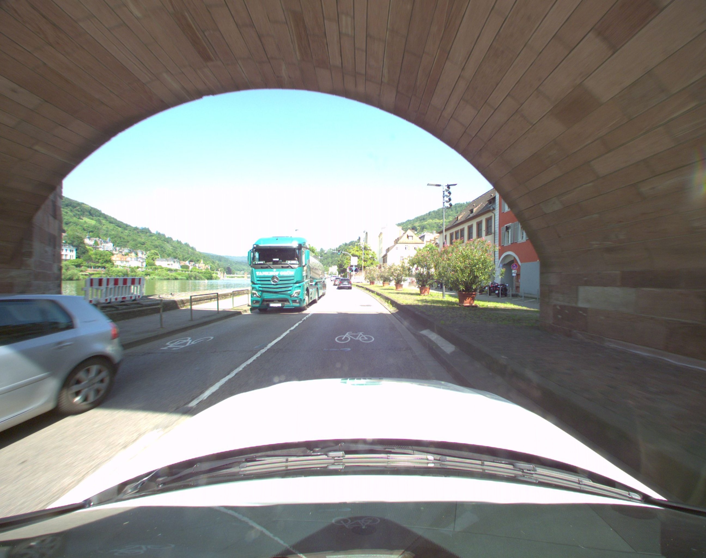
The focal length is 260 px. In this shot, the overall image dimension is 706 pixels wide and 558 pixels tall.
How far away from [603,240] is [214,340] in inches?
333

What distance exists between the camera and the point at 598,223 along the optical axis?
4.03 metres

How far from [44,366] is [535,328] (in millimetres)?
7972

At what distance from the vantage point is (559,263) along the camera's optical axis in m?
5.16

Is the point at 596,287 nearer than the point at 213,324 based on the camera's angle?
Yes

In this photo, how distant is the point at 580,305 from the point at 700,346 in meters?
1.71

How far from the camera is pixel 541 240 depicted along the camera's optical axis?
5.35 metres

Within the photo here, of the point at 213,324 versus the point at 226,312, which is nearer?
the point at 213,324

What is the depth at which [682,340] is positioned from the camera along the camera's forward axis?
10.6 ft

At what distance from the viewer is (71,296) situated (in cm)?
336

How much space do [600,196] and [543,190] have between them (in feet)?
3.05

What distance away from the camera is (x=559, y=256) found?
5124mm

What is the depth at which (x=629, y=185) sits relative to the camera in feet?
11.0

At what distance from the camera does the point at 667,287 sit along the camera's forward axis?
11.1ft

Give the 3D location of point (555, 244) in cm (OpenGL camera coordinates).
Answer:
(378, 62, -505)

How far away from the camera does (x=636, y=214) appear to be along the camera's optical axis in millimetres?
3468

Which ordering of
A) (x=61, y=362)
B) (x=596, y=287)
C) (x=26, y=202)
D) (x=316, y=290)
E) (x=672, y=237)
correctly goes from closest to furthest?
(x=61, y=362), (x=672, y=237), (x=596, y=287), (x=26, y=202), (x=316, y=290)

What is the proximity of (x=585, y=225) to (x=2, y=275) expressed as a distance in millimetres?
11496

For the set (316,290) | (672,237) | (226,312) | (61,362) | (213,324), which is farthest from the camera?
(316,290)

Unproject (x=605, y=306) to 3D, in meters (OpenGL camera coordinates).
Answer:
(3.96, -0.46, -4.22)

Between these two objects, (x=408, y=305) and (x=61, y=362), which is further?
(x=408, y=305)

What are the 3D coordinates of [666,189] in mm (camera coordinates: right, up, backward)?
(3569, 998, -3050)

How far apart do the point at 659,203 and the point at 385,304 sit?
1221 centimetres
